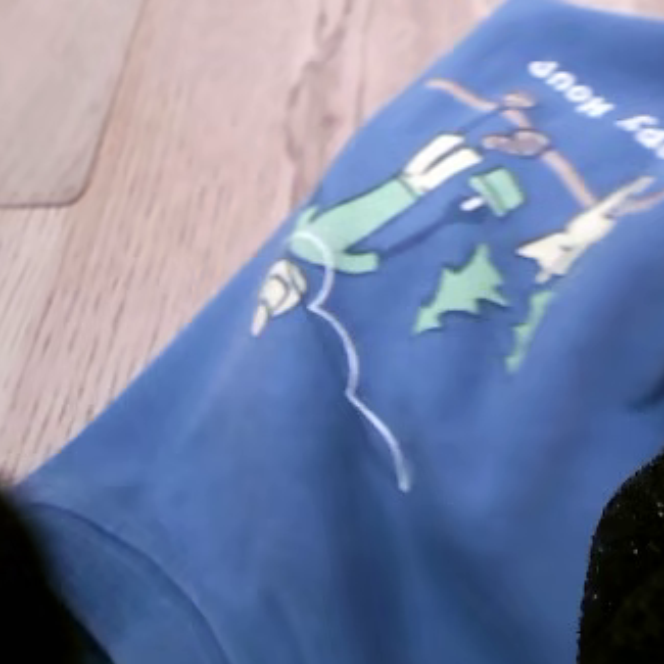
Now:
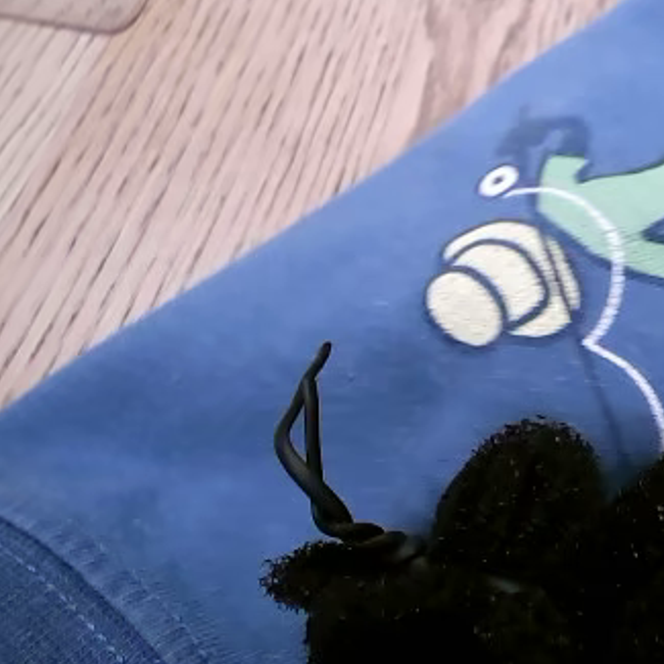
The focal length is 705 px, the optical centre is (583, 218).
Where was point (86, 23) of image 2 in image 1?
[52, 200]
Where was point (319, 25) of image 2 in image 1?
[212, 168]
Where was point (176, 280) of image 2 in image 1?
[143, 355]
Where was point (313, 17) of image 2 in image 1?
[207, 163]
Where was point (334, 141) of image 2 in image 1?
[233, 245]
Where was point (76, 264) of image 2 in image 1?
[76, 357]
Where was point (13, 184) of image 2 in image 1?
[25, 316]
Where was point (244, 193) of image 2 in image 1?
[178, 291]
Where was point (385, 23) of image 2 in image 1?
[257, 157]
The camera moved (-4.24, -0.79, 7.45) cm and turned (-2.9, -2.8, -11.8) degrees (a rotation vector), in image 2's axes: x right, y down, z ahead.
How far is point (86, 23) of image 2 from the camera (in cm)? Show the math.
In image 1: (52, 200)
Lens distortion: small
Without the rotation = (52, 200) rotated by (2.9, 2.8, 11.8) degrees = (119, 64)
Parallax in y = 64 - 23 = 41 px
Pixels from centre = 64 - 218 = -154 px
Depth = (focal length × move down - pixels from centre × move ahead) / parallax = (705 × (-0.79) - (-154) × 7.45) / 41 = (-556.95 - (-1147.3)) / 41 = 590.35 / 41 = 14.4 cm
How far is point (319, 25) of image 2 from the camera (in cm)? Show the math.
In image 1: (212, 168)
Lens distortion: small
Without the rotation = (212, 168) rotated by (2.9, 2.8, 11.8) degrees = (273, 64)
Parallax in x = 273 - 319 = -46 px
Pixels from centre = 273 - 583 = -310 px
Depth = (focal length × move right - pixels from centre × move ahead) / parallax = (705 × (-4.24) - (-310) × 7.45) / (-46) = (-2989.2 - (-2309.5)) / (-46) = -679.7 / (-46) = 14.8 cm
